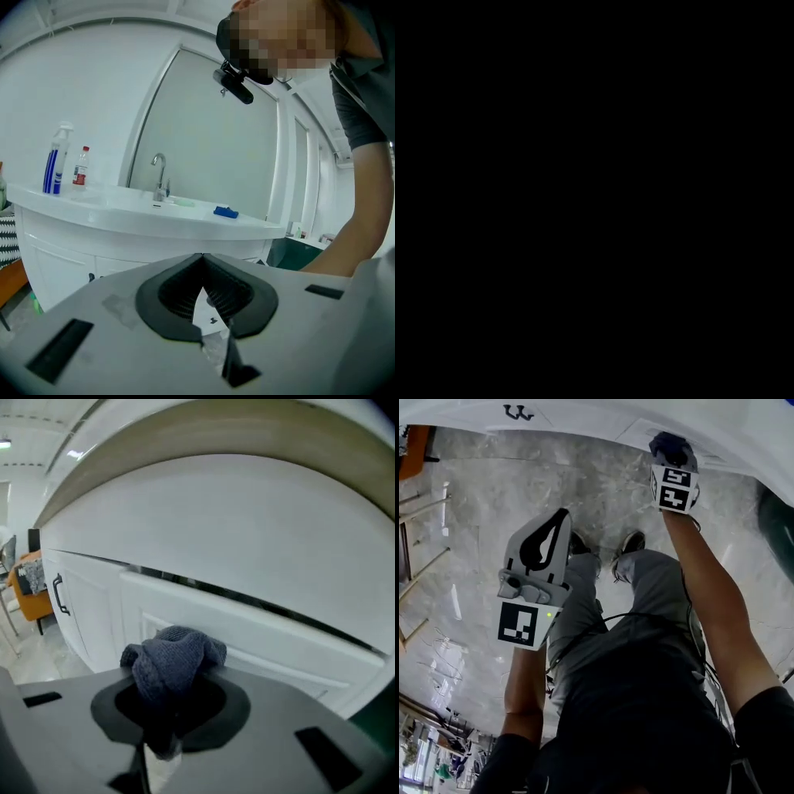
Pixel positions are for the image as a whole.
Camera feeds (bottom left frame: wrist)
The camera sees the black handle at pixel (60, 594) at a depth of two hundred twenty-five millimetres.
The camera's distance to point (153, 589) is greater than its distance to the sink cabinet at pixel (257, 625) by twenty-one millimetres.
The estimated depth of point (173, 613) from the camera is one hundred two millimetres.
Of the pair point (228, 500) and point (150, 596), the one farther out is point (150, 596).
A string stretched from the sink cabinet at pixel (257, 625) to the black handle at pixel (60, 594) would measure four hundred sixty-one millimetres.
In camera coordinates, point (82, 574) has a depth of one hundred forty-eight millimetres.
